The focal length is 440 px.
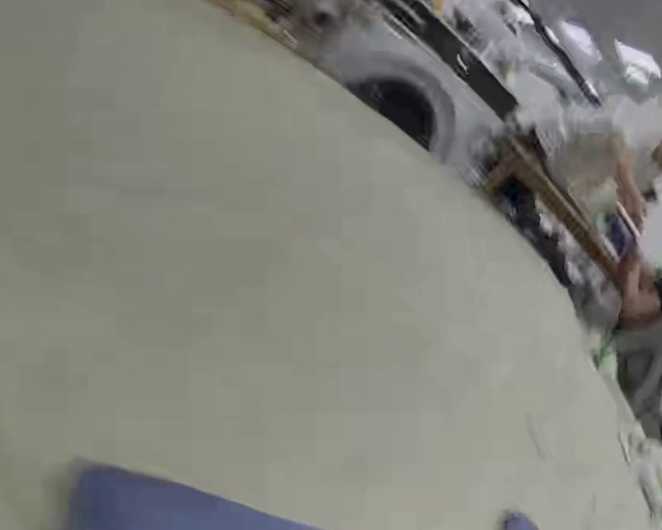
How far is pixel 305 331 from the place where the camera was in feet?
0.924

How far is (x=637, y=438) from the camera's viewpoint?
0.624 metres

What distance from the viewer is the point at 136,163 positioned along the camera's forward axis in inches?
11.24

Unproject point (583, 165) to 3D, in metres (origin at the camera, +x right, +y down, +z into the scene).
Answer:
(0.896, -0.409, 1.443)

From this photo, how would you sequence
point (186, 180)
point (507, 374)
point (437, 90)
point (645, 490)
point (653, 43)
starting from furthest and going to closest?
point (653, 43), point (437, 90), point (645, 490), point (507, 374), point (186, 180)

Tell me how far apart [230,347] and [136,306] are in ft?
0.178

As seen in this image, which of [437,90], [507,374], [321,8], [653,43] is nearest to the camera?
[507,374]

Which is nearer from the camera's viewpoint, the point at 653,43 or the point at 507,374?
the point at 507,374

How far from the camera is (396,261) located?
0.458 m

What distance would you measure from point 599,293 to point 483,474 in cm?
136.7

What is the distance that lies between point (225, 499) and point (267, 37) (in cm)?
91.4

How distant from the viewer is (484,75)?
125.6cm

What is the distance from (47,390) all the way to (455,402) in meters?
0.297

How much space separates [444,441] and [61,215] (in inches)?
11.26

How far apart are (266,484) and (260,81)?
1.800 ft

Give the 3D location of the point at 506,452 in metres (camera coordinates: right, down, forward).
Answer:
(0.151, 0.161, 0.340)

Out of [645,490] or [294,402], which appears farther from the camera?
[645,490]

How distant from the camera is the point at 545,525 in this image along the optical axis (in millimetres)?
297

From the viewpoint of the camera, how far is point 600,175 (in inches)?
55.79

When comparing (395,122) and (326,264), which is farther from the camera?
(395,122)

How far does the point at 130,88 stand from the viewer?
1.143 feet

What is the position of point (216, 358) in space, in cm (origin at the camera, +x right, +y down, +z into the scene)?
(-5.9, 4.5, 22.1)

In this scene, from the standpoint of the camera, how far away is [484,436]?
0.336m
